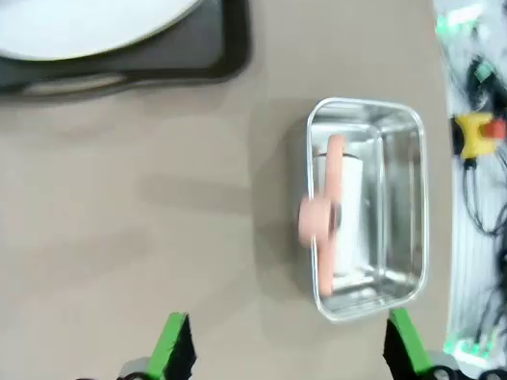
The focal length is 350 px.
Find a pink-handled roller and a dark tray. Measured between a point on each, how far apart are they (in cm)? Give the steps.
Pink-handled roller: pixel (317, 212), depth ≈ 25.6 cm
Dark tray: pixel (204, 48), depth ≈ 26.7 cm
Gap in the image plane ≈ 16.8 cm
Depth gap = 26.7 - 25.6 = 1.1 cm
Distance = sqrt(gap in the image plane^2 + depth gap^2) = sqrt(16.8^2 + 1.1^2) = 16.8 cm
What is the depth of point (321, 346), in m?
0.351
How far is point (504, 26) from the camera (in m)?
0.704
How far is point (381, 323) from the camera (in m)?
0.383
